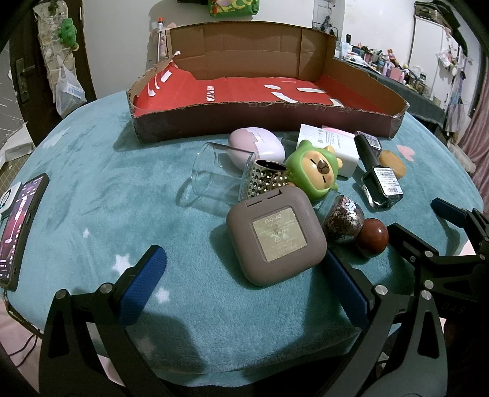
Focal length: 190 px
Where in 3D space is the green bear toy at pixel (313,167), relative to the camera? Use the camera axes x right, y down, z forward and give the answer in centimetres.
Answer:
(4.7, -1.9, 11.9)
so where's the brown compact relative to the camera? x, y, z please, in centimetres, axes x right, y down, z forward.
Answer:
(1.7, 2.1, 9.3)
